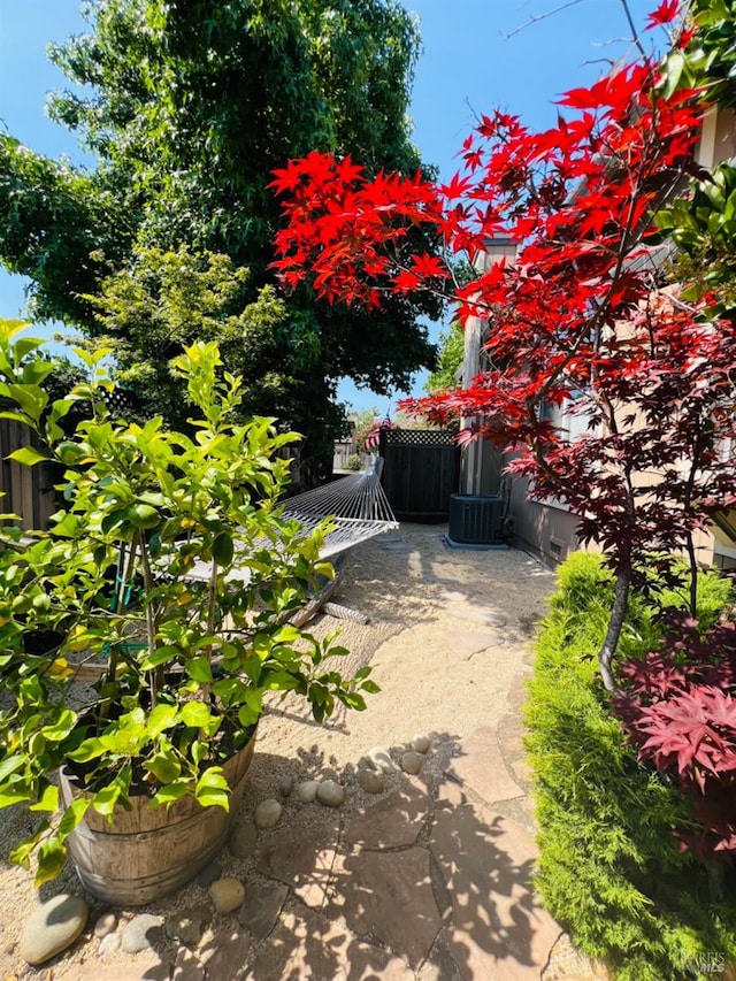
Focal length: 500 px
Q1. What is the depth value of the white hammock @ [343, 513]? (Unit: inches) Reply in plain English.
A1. The camera sees the white hammock @ [343, 513] at a depth of 164.5 inches.

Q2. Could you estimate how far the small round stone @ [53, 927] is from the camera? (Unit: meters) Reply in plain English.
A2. Seen from the camera, the small round stone @ [53, 927] lies at a depth of 1.455 meters.

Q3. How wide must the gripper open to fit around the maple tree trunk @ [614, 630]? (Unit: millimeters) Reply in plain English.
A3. The real-world width of the maple tree trunk @ [614, 630] is close to 50 millimeters.

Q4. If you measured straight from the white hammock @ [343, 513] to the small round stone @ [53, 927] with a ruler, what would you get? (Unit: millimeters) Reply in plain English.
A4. The real-world distance between the white hammock @ [343, 513] and the small round stone @ [53, 927] is approximately 3017 millimeters.

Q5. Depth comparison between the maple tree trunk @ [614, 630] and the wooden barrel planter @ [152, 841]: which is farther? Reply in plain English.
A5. As for the maple tree trunk @ [614, 630] and the wooden barrel planter @ [152, 841], the farther away is the maple tree trunk.

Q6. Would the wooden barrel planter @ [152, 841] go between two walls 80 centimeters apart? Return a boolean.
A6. True

